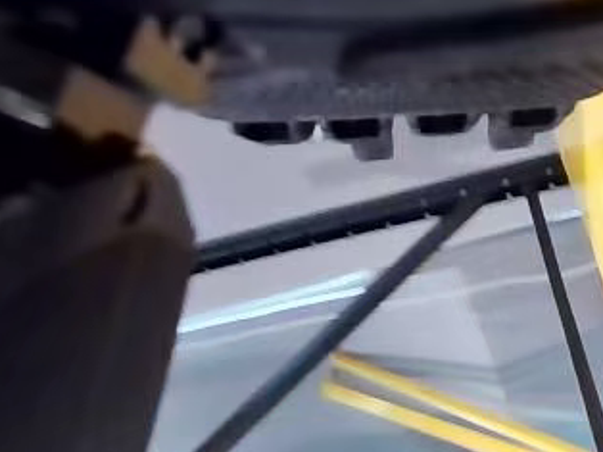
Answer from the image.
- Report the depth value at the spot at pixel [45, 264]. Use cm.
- 5 centimeters.
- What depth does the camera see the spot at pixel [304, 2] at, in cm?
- 5 centimeters.
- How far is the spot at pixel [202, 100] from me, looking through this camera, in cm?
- 7 centimeters.
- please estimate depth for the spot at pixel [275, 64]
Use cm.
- 6 centimeters.
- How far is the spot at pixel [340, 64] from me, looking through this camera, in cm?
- 6 centimeters.
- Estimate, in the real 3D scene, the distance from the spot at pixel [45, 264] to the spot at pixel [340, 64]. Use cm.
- 4 centimeters.
